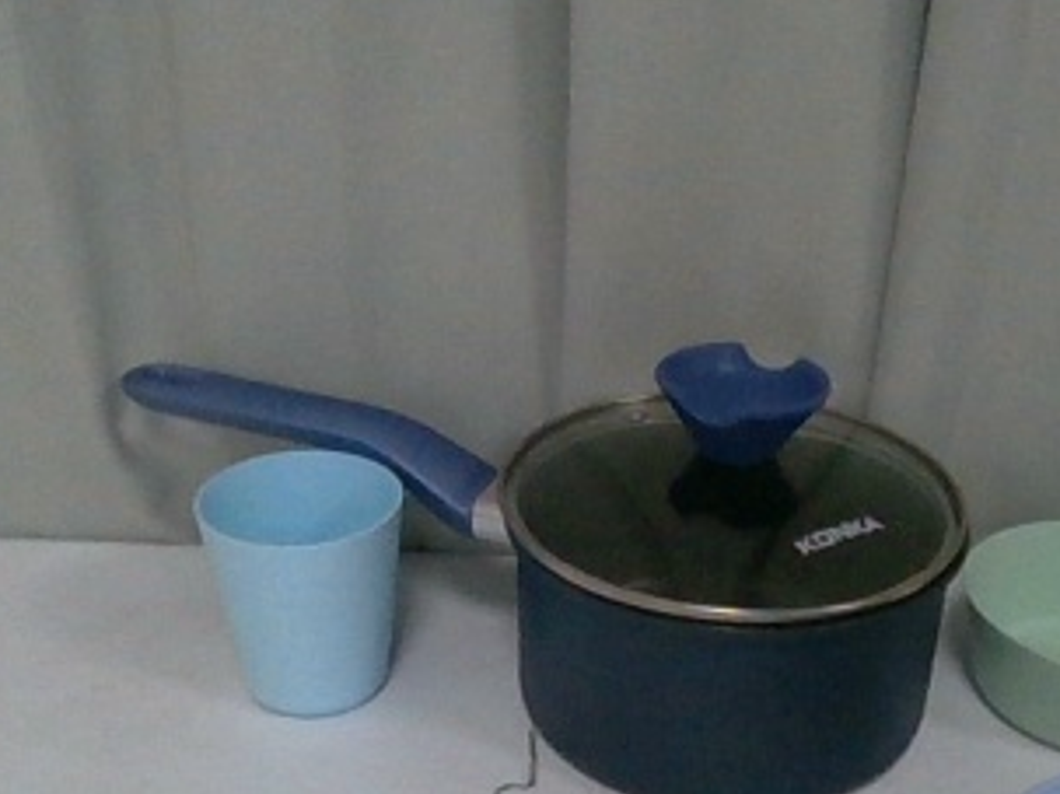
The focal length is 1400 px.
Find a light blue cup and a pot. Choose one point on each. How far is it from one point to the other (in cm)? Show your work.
Light blue cup: pixel (295, 645), depth ≈ 52.1 cm
Pot: pixel (823, 529), depth ≈ 48.4 cm
Offset in the image plane ≈ 19.4 cm
Depth offset = 52.1 − 48.4 = 3.7 cm
Straight-line distance = √(offset in the image plane² + depth offset²) = √(19.4² + 3.7²) = 19.7 cm
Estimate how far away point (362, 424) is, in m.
0.559
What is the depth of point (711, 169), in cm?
52.7
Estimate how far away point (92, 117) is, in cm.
52.8
